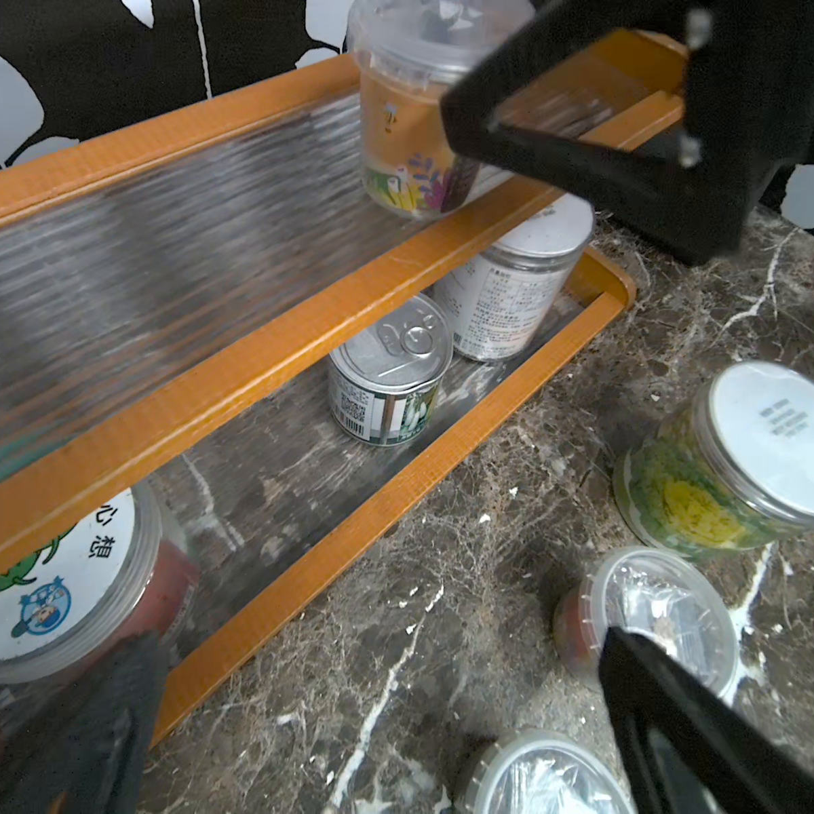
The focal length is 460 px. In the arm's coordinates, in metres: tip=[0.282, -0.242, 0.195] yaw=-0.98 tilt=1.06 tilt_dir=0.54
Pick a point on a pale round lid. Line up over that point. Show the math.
Pale round lid: at (789, 436)
Spot straight below the gripper: (352, 692)
Gap right in the picture ≈ 0.217 m
Gap up in the picture ≈ 0.101 m
Picture right, in the arm's axes = (cos(yaw), sin(yaw)) = (cos(-0.98), sin(-0.98)) = (0.557, -0.830)
Picture up, in the arm's axes = (-sin(yaw), cos(yaw)) = (0.830, 0.557)
Move = gap right × picture right + gap up × picture up = 0.217 × (0.557, -0.830) + 0.101 × (0.830, 0.557) = (0.205, -0.124) m
Target = tip + move = (0.282, -0.242) + (0.205, -0.124) = (0.487, -0.366) m
Length of the move = √(0.205² + (-0.124)²) = 0.240 m
Lined up before the move (within 0.02 m)? 0.240 ≥ 0.02, so no
